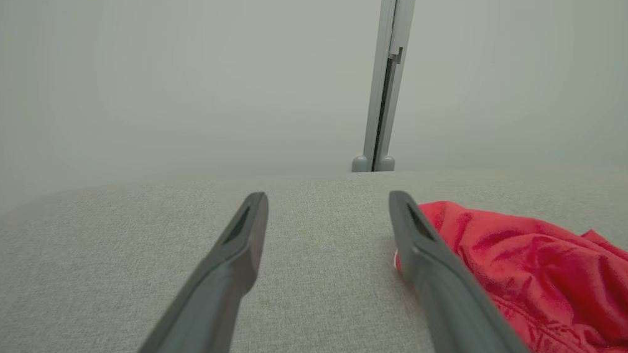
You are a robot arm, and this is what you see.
whether point [96, 228] is farther from the viewer than point [375, 176]
Write 1 for yes and 0 for no.
0
whether point [51, 125] is farther from the viewer than point [117, 10]
Write 1 for yes and 0 for no.
1
whether point [206, 187] is farther from the viewer than point [28, 1]
Write 1 for yes and 0 for no.
0
What distance separates point [287, 40] from the camera?
about 63.9 cm
